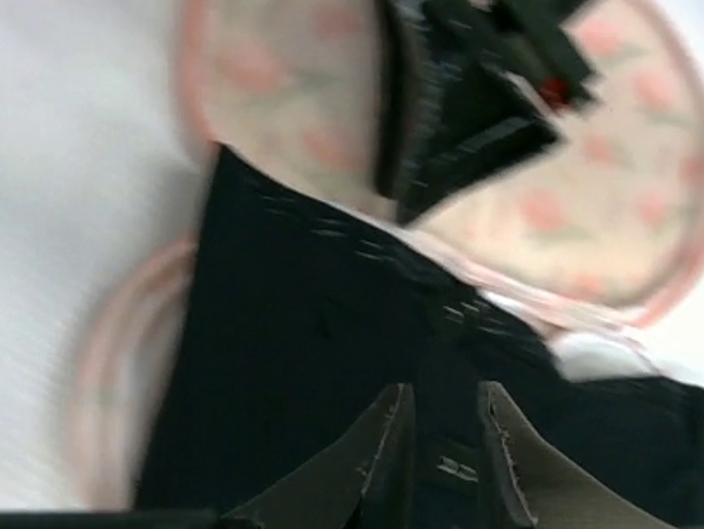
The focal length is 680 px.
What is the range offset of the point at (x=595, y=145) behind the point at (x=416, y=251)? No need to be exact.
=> about 7 centimeters
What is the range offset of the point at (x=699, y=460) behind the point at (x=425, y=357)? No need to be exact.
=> about 6 centimeters
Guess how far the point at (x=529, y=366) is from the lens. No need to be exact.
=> about 31 centimeters
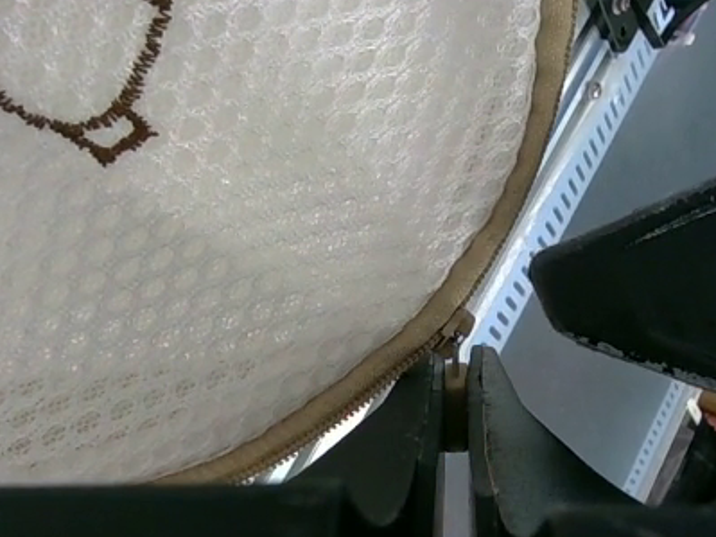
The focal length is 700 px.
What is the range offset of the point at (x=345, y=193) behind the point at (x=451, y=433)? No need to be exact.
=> about 2 centimeters
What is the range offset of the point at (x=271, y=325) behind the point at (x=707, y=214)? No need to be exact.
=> about 2 centimeters
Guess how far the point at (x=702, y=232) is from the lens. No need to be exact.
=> about 9 centimeters
